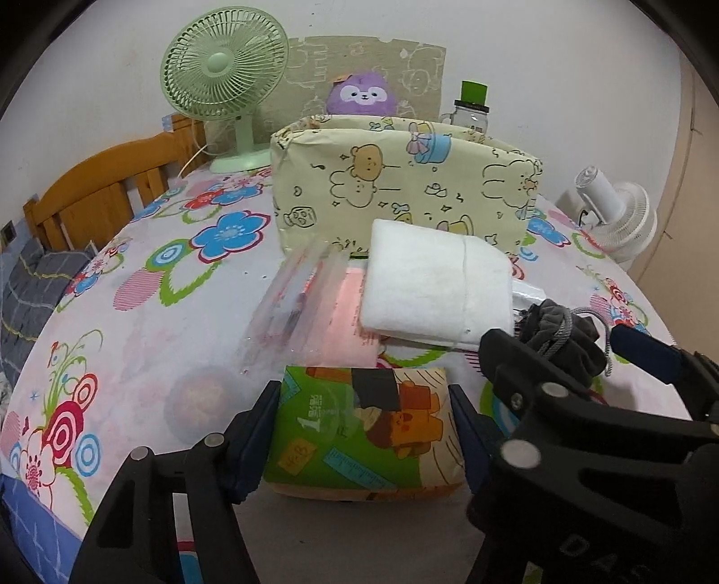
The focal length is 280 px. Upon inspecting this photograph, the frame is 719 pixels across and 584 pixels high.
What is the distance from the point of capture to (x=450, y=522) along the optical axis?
0.09m

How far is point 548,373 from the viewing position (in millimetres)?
66

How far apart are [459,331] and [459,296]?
0.02 m

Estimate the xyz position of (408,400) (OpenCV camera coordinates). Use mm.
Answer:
(17, 33, 100)

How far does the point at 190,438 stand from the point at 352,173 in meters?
0.18

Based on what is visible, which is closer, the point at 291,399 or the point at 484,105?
the point at 291,399

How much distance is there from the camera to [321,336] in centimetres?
14.6

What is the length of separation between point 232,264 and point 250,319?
0.07m

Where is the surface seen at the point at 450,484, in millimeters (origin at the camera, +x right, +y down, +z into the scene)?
(31, 60, 79)

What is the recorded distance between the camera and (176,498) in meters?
0.08

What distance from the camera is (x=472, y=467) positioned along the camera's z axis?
0.07 m

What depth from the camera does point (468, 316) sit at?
0.452 feet

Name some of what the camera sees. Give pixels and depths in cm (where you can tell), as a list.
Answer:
- box [405, 180]: 16.3 cm
- tissue pack [366, 431]: 9.1 cm
- clear bag [296, 301]

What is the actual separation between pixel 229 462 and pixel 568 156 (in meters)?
0.96

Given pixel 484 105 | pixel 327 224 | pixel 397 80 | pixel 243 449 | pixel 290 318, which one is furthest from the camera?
pixel 397 80

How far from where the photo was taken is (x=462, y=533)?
0.08m

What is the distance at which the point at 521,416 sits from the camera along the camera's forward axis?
0.216ft
